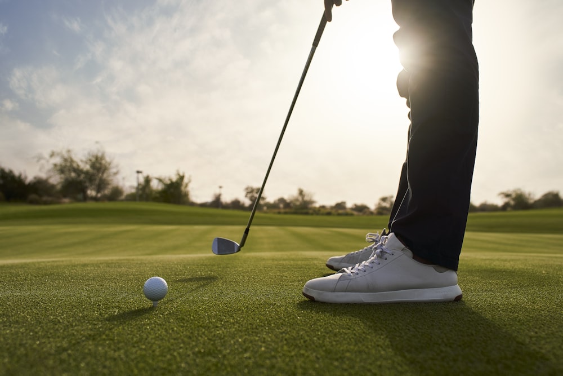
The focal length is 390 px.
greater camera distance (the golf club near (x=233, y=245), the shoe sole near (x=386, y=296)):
The golf club.
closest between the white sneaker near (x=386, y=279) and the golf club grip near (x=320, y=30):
The white sneaker.
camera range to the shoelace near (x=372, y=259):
0.76 m.
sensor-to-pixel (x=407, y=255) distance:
0.72 m.
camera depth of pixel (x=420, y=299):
0.69 m.
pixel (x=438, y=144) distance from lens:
0.70 m.
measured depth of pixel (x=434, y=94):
0.71 m.
